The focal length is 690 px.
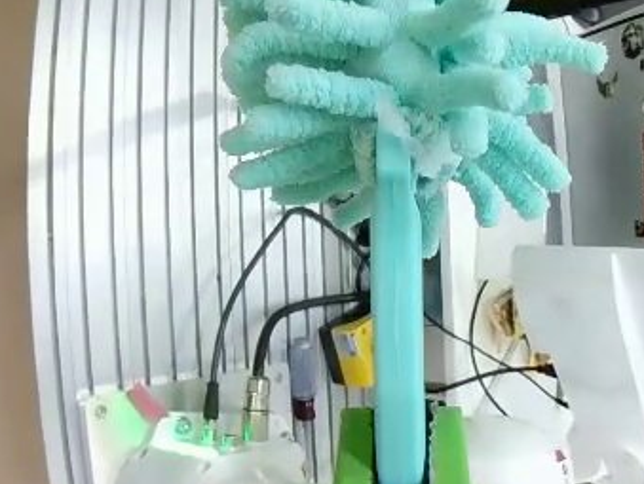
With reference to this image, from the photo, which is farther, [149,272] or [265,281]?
[265,281]

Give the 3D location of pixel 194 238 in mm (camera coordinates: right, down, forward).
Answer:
(-125, -4, 666)

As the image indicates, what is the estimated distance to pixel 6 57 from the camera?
0.39m

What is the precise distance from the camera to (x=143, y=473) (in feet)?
1.85

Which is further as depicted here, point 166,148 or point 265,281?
point 265,281

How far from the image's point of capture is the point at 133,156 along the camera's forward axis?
620mm

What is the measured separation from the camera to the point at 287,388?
0.72 m

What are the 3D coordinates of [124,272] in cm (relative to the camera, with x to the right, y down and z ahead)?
(-17.9, 2.6, 60.6)

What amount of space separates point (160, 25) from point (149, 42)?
0.96 inches

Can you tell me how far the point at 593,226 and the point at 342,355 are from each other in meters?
0.49

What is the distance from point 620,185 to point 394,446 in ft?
3.12

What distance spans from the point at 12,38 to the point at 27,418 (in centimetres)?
23.7

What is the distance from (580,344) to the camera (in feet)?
2.28

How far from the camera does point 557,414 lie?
0.88 meters

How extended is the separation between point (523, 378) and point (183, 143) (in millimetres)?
524

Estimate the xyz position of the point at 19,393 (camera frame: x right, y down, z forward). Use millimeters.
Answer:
(-188, 91, 391)

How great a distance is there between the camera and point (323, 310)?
781 mm

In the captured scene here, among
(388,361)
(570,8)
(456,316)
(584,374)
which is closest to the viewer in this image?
(388,361)

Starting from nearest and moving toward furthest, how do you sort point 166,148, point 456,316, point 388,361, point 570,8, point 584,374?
point 388,361, point 570,8, point 166,148, point 584,374, point 456,316

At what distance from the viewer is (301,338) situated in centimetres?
74.3

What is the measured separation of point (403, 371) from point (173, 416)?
1.720 ft

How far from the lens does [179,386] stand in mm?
630

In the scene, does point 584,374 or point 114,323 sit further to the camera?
point 584,374
